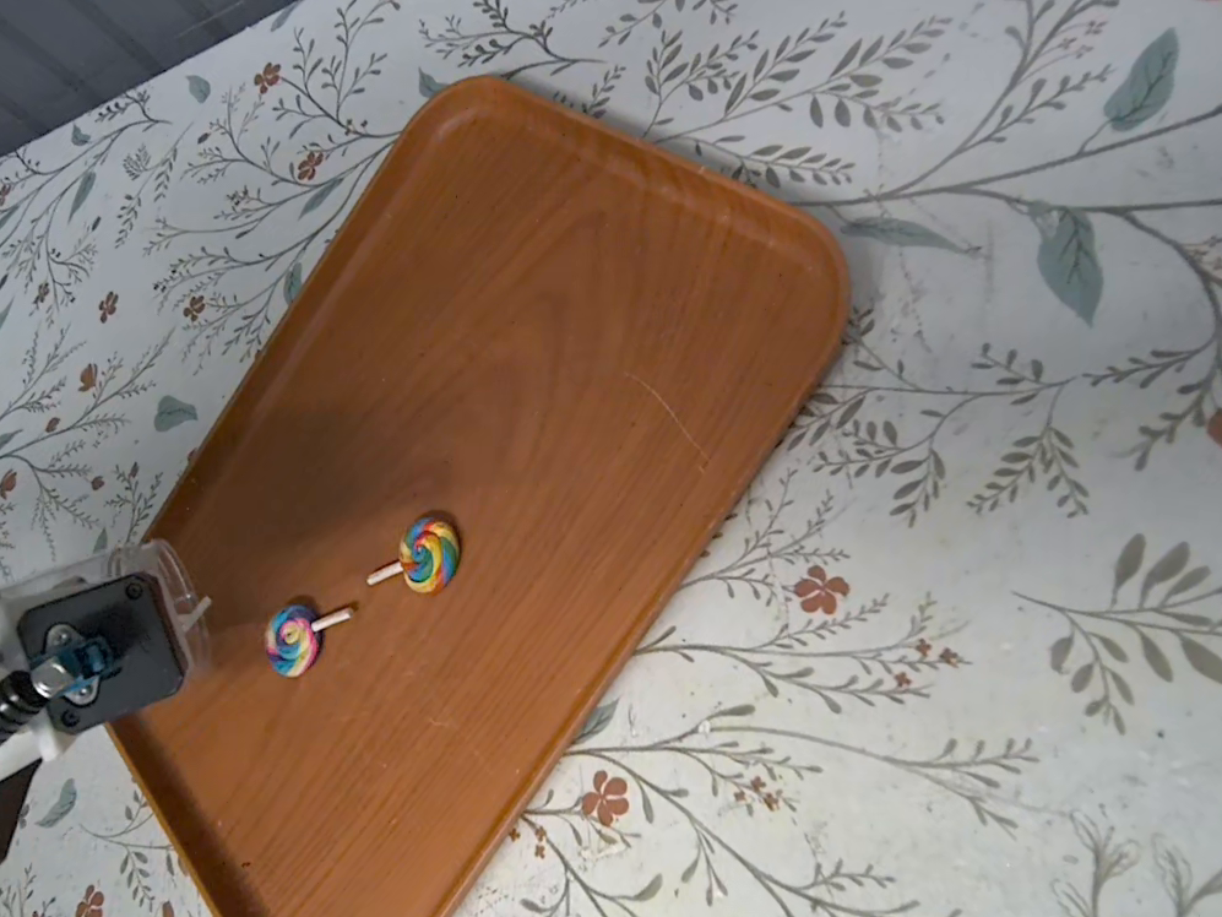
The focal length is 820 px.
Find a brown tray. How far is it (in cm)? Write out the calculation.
Pixel: (549, 352)
Edges: (200, 885), (674, 158)
Apparent size = sqrt((674 - 200)**2 + (885 - 158)**2) = 868 px
Real size ~ 30.7 cm
Distance = focal length * real size / apparent size = 820 * 30.7 / 868 = 29.0 cm
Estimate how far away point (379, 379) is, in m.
0.342
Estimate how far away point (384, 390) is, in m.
0.340
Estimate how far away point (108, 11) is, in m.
0.466
